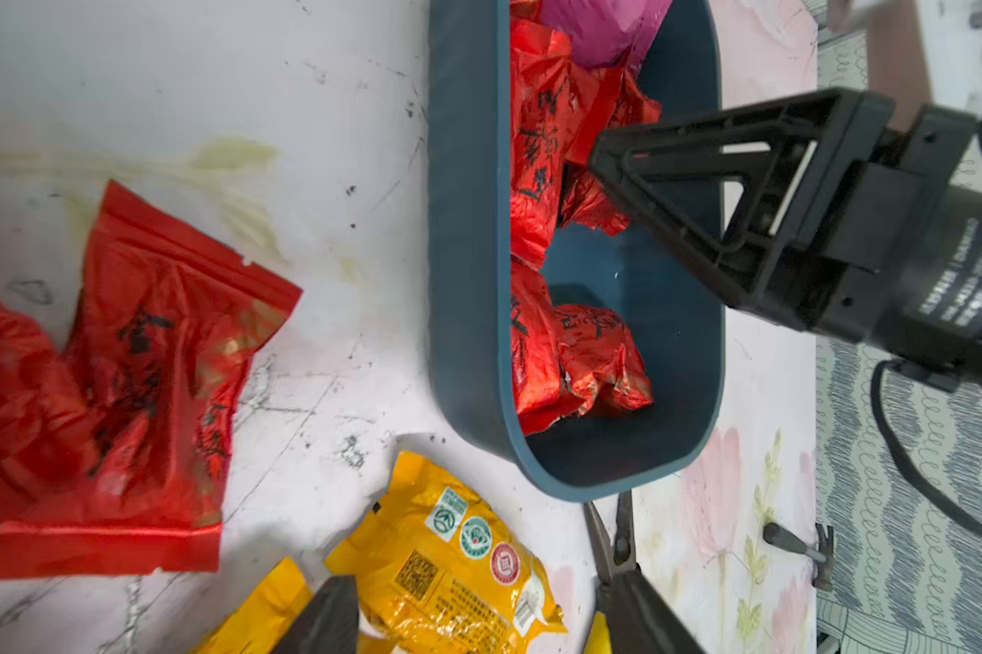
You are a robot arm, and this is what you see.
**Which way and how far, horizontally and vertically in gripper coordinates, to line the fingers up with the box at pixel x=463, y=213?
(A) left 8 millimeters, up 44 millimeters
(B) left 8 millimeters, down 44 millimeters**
A

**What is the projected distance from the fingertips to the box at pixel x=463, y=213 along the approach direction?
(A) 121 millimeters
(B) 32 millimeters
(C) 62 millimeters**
A

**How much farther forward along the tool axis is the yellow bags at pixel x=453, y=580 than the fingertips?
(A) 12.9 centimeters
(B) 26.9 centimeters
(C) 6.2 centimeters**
C

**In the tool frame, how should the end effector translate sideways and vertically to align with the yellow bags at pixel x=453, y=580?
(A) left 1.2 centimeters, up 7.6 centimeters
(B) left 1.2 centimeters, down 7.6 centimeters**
B

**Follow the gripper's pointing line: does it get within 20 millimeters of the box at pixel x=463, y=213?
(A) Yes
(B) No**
B

